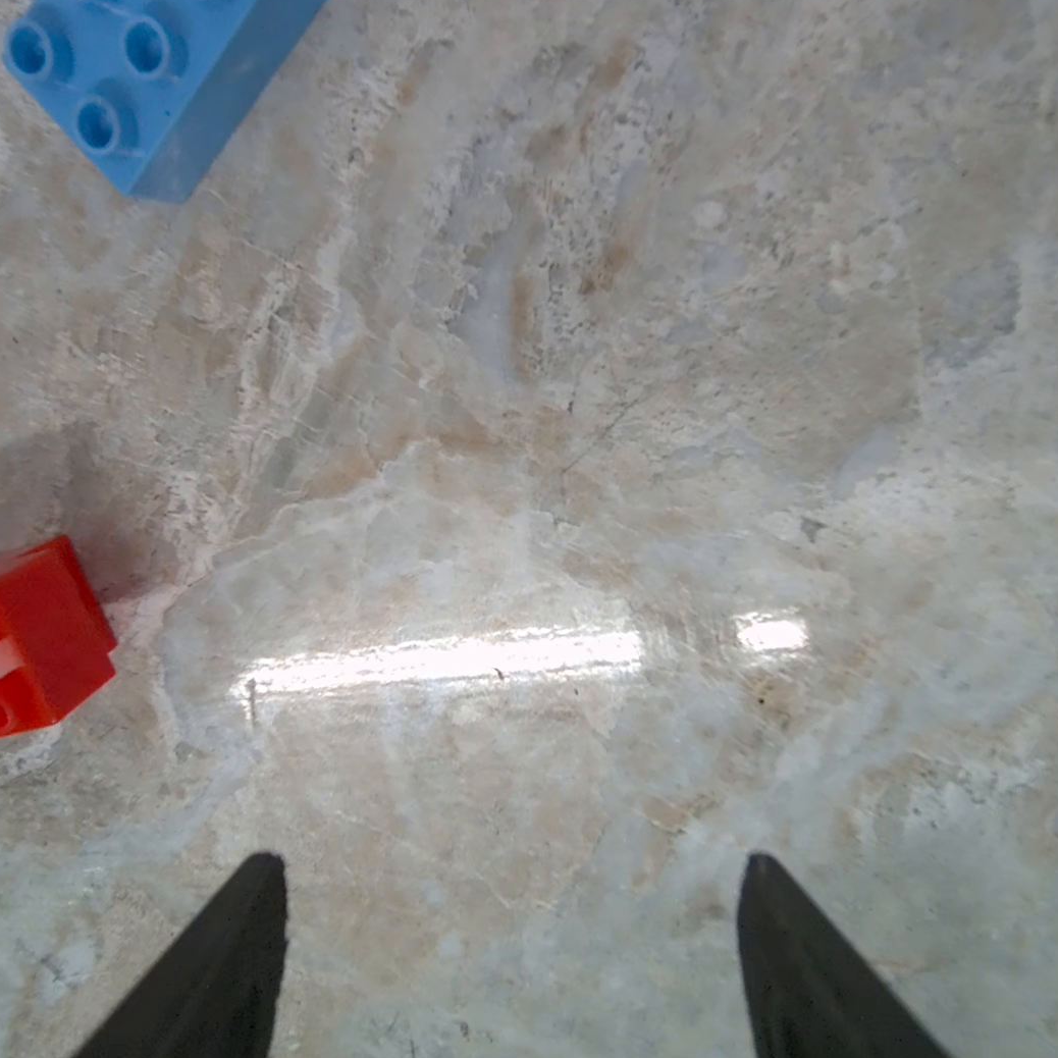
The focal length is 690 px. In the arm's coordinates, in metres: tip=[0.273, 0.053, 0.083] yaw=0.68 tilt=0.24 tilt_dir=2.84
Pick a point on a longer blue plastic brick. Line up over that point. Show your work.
Longer blue plastic brick: pixel (180, 27)
Where the gripper would land: (571, 640)
Gap right in the picture ≈ -0.070 m
Gap up in the picture ≈ 0.117 m
Picture right, in the arm's axes = (cos(yaw), sin(yaw)) = (cos(0.68), sin(0.68)) = (0.778, 0.629)
Picture up, in the arm's axes = (-sin(yaw), cos(yaw)) = (-0.629, 0.778)
Move = gap right * picture right + gap up * picture up = -0.070 * (0.778, 0.629) + 0.117 * (-0.629, 0.778) = (-0.128, 0.047) m
Target = tip + move = (0.273, 0.053) + (-0.128, 0.047) = (0.145, 0.100) m
Distance to move = sqrt((-0.128)^2 + 0.047^2) = 0.136 m
Already lined up (within 0.02 m)? 0.136 >= 0.02, so no
